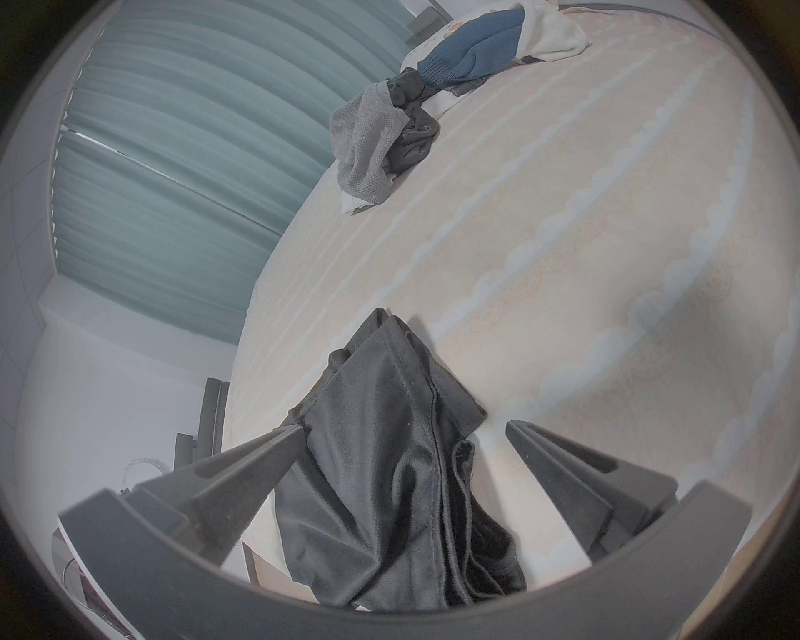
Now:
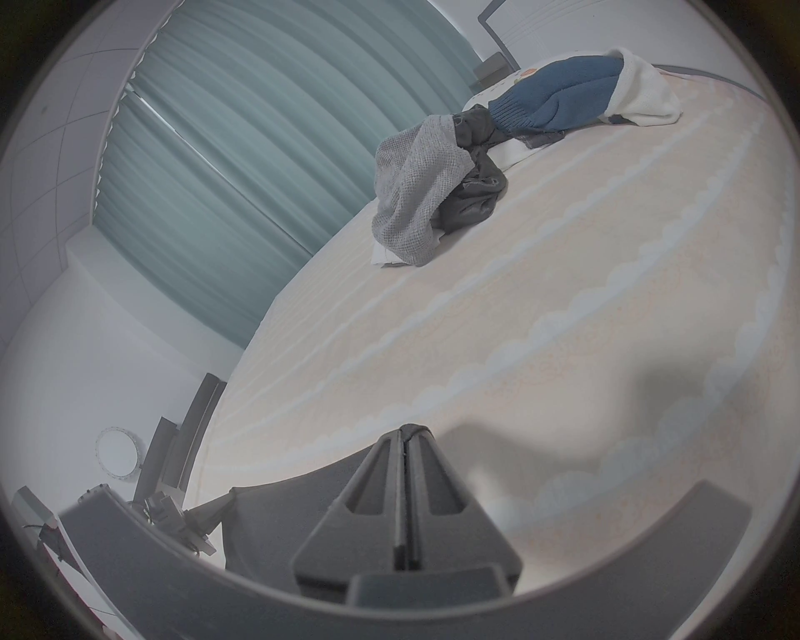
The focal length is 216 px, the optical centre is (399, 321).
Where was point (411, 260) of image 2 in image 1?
[373, 199]
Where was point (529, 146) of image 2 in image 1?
[456, 94]
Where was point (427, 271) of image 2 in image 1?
[387, 204]
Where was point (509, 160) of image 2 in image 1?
[440, 108]
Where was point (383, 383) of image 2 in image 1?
[370, 281]
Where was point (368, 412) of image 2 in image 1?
[363, 302]
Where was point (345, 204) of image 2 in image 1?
[302, 179]
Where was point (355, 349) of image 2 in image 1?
[344, 274]
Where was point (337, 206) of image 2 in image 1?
[295, 182]
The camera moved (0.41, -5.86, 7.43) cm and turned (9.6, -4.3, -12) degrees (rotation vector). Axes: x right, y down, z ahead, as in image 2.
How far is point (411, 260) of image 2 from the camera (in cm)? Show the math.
Match in image 1: (373, 199)
Lens distortion: too large to triangulate
Estimated depth ≈ 23.4 cm
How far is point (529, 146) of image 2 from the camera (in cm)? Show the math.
Match in image 1: (456, 94)
Lens distortion: too large to triangulate
Estimated depth ≈ 23.7 cm
